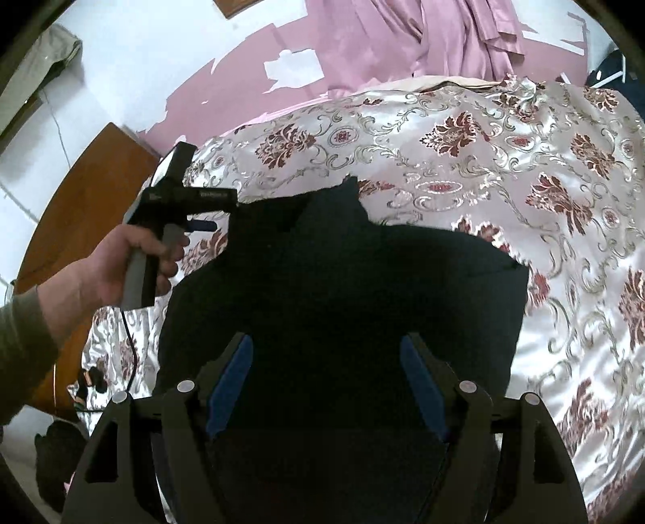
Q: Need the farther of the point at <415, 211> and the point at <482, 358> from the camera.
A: The point at <415, 211>.
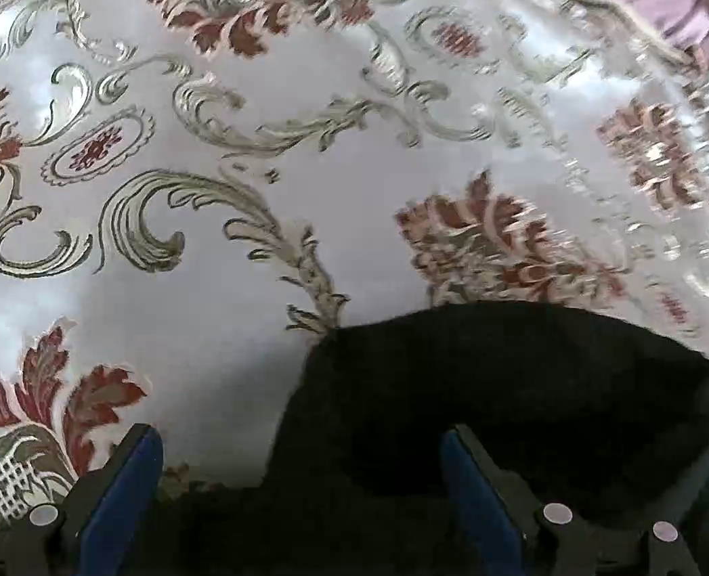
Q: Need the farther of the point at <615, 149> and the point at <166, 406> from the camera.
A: The point at <615, 149>.
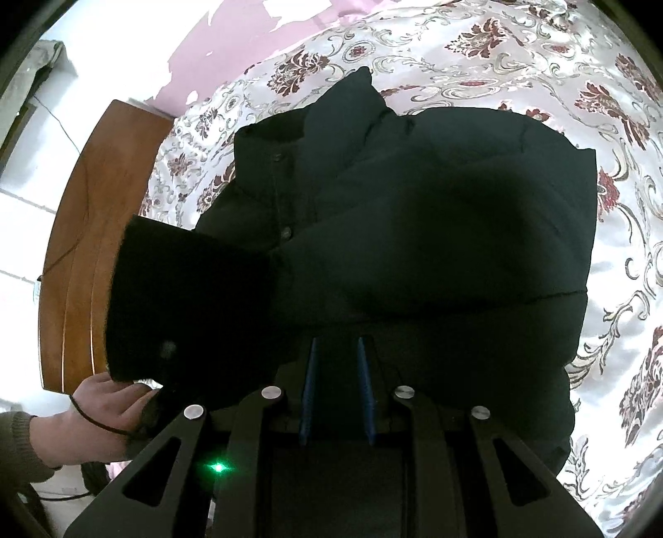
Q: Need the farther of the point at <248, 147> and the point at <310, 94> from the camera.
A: The point at <310, 94>.
